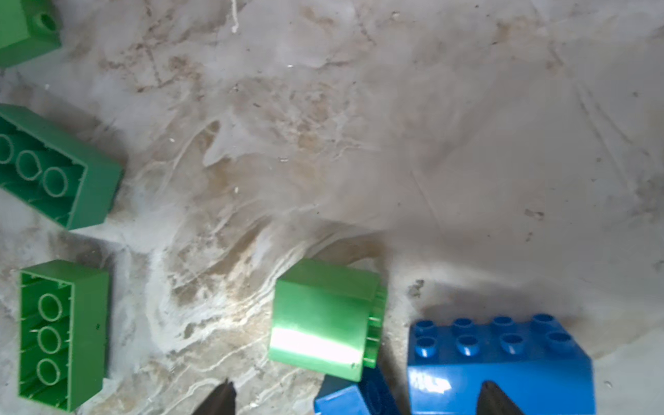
- distance from the blue long brick at (501, 363) to the green square brick at (324, 319)? [centimeters] Tell me briefly.
- I'd say 6.6 centimetres.
- Farther one, the point at (320, 263) or the green square brick at (324, 319)? Tell me briefly.
- The point at (320, 263), I'd say.
- If I drew a straight line from the point at (500, 250) to the point at (320, 263), how long would it be? [centimeters] Tell me briefly.
- 7.9 centimetres or so.
- quick check: the point at (285, 199) or the point at (548, 392) closer to cam? Tell me briefly.
- The point at (548, 392), I think.
- hey which is further back, the point at (500, 250) or the point at (538, 370)
Tell me briefly.
- It would be the point at (500, 250).
- From the camera, how far is the blue long brick at (501, 363)? [centimeters] Tell me briefly.
- 12.0 centimetres.
- What depth does the camera see the point at (525, 308) at? [centimeters] Tell me briefly.
- Estimated at 14.4 centimetres.
